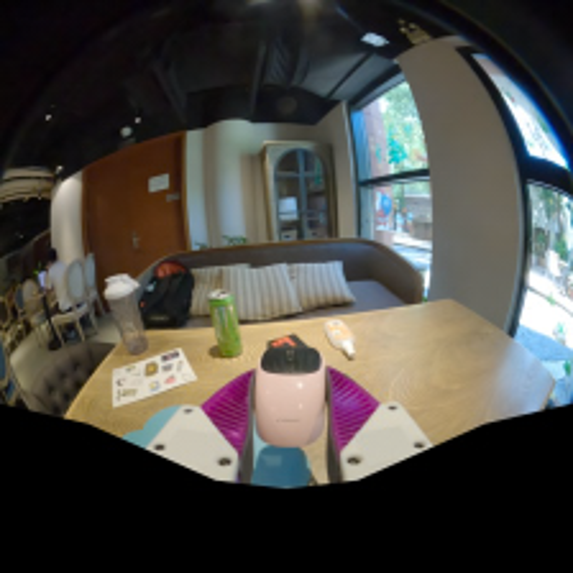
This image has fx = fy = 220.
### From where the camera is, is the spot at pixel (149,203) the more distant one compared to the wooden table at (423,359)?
yes

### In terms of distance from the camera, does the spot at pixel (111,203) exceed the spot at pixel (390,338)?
yes

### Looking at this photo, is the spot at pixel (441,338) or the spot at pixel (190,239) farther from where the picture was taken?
the spot at pixel (190,239)

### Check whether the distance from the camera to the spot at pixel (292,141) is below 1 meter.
no

